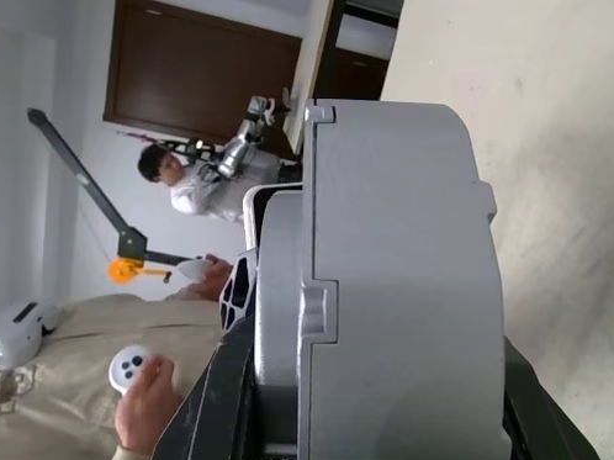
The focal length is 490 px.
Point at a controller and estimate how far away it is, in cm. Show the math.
Position in the image: (126, 364)
Endpoints: (112, 386), (140, 345)
Apparent size = √((140 − 112)² + (386 − 345)²) = 50 px
Actual size ≈ 5.3 cm
Distance = focal length × actual size / apparent size = 490 × 5.3 / 50 = 51.9 cm
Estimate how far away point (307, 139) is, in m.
0.077
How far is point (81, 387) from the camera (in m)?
0.600
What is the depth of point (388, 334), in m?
0.062
